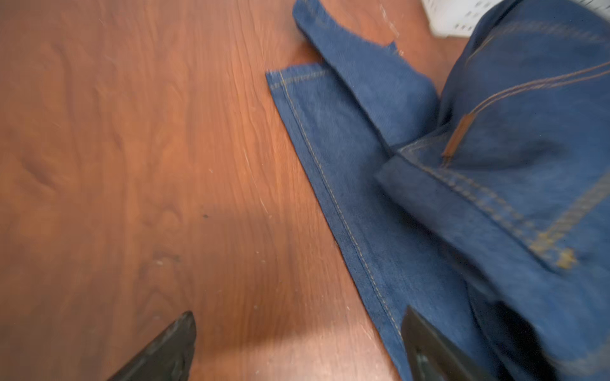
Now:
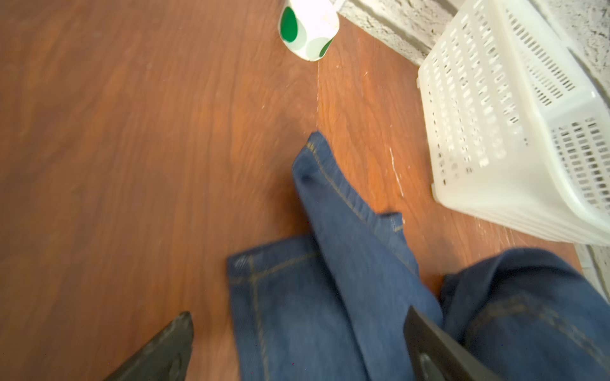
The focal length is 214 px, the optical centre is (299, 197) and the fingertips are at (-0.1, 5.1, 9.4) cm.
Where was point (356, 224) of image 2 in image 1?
[347, 38]
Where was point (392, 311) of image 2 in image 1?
[387, 86]
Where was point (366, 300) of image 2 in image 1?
[363, 76]
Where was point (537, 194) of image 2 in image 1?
out of view
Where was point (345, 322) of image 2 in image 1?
[356, 109]
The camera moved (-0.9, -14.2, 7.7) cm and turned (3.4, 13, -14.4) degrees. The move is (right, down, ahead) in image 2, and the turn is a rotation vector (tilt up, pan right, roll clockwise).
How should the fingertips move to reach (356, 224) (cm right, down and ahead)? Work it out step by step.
Match in image 1: (347, 38)
Lens distortion: small, but non-square pixels can throw off triangulation
Estimated depth ≈ 15.8 cm
Right of the camera = (x - centre x) × depth / focal length = (356 - 299) × 15.8 / 214 = 4.2 cm
Down from the camera = (y - centre y) × depth / focal length = (224 - 197) × 15.8 / 214 = 2.0 cm
From the fingertips = (right, down, depth) - fingertips = (4.2, 2.0, 15.8) - (-0.1, 5.1, 9.4) = (4.3, -3.1, 6.4) cm
If I closed now, would that point be between the fingertips? no
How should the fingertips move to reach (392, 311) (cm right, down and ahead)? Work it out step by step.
Match in image 1: (387, 86)
Lens distortion: small, but non-square pixels can throw off triangulation
Estimated depth ≈ 14.8 cm
Right of the camera ≈ 6.4 cm
Down from the camera ≈ 7.4 cm
From the fingertips = (right, down, depth) - fingertips = (6.4, 7.4, 14.8) - (-0.1, 5.1, 9.4) = (6.5, 2.3, 5.4) cm
If I closed now, would that point be between the fingertips? no
